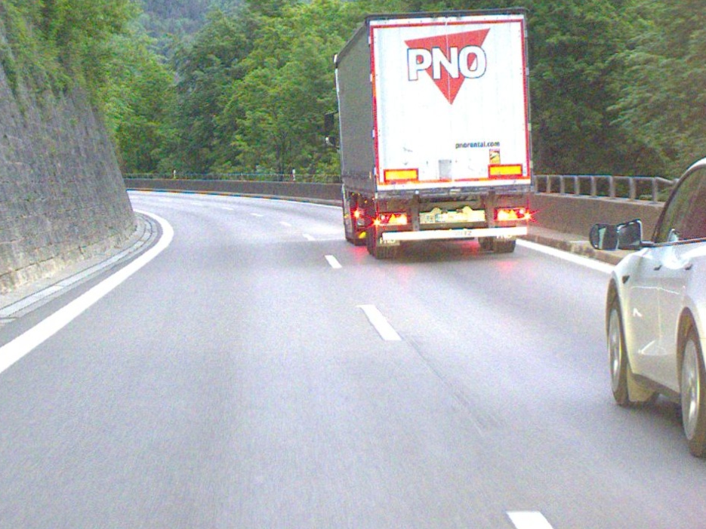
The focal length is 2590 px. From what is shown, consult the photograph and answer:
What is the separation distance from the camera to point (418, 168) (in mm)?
40625

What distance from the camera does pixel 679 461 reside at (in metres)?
13.8

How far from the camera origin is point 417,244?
42846mm

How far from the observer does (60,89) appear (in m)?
49.3

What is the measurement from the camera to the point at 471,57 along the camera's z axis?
40586 millimetres

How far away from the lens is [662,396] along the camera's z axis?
15.2m

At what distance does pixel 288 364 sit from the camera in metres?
21.0

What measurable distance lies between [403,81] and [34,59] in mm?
7481

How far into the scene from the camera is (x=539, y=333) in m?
24.1

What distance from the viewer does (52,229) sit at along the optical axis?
40647mm

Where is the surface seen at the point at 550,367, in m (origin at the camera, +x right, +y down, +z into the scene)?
(1.59, 0.83, 20.87)

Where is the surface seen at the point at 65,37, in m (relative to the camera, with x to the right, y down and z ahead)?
(-6.04, -4.74, 54.25)

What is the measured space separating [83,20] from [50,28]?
551 cm

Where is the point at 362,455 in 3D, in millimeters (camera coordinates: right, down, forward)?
(54, 1034, 14110)
